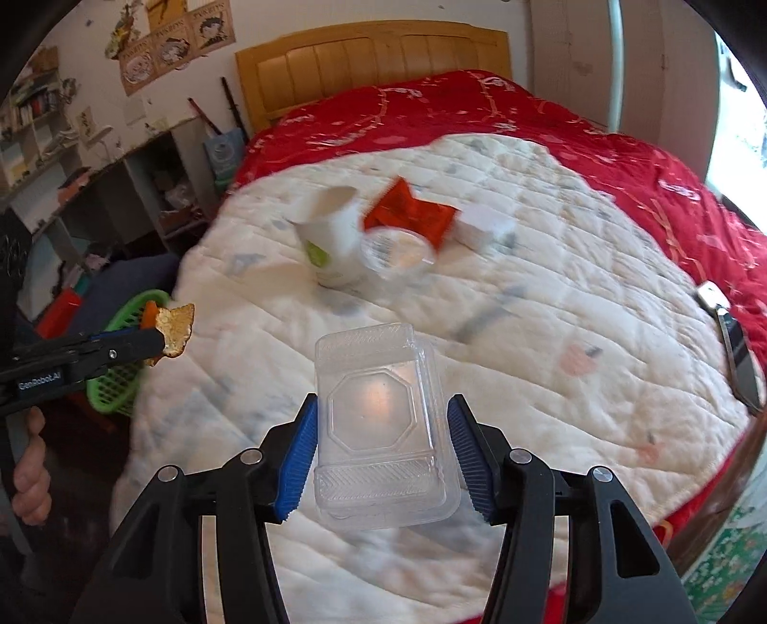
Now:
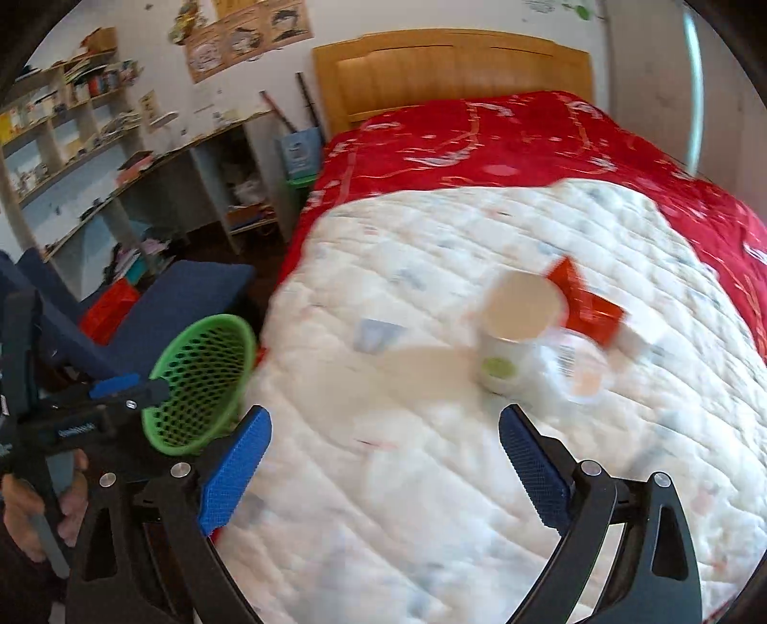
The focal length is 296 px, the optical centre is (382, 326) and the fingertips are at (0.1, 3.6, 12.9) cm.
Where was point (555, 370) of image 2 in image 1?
[370, 256]
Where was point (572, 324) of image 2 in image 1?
[397, 223]
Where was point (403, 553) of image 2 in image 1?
[234, 405]
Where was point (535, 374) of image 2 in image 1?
[352, 261]
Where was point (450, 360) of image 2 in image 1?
[295, 270]
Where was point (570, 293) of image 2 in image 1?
[399, 204]
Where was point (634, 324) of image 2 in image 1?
[470, 219]
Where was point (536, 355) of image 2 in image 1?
[346, 244]
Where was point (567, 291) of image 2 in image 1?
[396, 203]
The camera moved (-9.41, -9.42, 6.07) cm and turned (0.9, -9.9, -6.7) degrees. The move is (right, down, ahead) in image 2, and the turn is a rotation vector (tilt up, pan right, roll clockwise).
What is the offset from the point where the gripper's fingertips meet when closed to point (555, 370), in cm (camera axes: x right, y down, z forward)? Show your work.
Match in image 1: (370, 256)
Lens distortion: too large to triangulate
Estimated depth ≈ 20.2 cm
Right of the camera ≈ 13.6 cm
Down from the camera ≈ 3.4 cm
Offset = (right, down, depth) - fingertips = (13.6, 3.4, 20.2) - (0.1, 3.6, 12.9) = (13.5, -0.2, 7.3) cm
Between the fingers? no
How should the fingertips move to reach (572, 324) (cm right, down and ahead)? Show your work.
Match in image 1: (397, 223)
Lens distortion: too large to triangulate
Estimated depth ≈ 23.2 cm
Right of the camera ≈ 17.5 cm
Down from the camera ≈ -0.3 cm
Offset = (right, down, depth) - fingertips = (17.5, -0.3, 23.2) - (0.1, 3.6, 12.9) = (17.4, -3.9, 10.3) cm
Between the fingers? no
